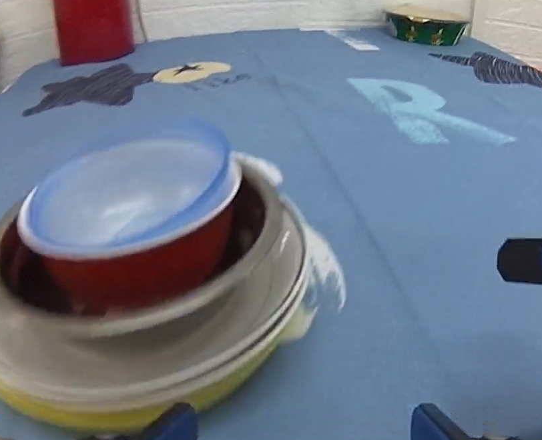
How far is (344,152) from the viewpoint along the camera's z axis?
1.407 feet

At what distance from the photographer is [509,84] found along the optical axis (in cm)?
64.3

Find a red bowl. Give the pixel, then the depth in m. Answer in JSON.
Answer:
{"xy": [141, 263], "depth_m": 0.192}

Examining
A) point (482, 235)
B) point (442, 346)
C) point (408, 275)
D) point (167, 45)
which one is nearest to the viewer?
point (442, 346)

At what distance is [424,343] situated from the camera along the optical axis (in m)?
0.239

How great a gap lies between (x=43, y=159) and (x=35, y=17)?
1.862ft

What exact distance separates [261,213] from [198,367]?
77mm

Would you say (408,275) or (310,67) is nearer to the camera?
(408,275)

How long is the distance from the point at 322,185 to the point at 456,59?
0.518m

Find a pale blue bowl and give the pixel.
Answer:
(131, 205)

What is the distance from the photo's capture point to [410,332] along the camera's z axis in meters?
0.246

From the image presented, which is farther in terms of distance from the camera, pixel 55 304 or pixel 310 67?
pixel 310 67

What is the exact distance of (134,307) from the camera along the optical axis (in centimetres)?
19.2

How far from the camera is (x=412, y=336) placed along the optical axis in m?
0.243

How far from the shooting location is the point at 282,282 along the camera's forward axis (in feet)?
0.737

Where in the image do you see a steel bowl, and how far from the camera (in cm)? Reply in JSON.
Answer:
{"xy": [169, 309], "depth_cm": 18.4}

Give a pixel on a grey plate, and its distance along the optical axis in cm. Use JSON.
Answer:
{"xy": [141, 355], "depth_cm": 18.8}

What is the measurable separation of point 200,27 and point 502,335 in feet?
2.798

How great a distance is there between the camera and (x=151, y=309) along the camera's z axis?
7.33 inches

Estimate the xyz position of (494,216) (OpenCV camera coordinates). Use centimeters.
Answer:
(16.3, -0.6, 34.0)

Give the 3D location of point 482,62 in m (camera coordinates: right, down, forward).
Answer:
(0.343, -0.275, 0.752)
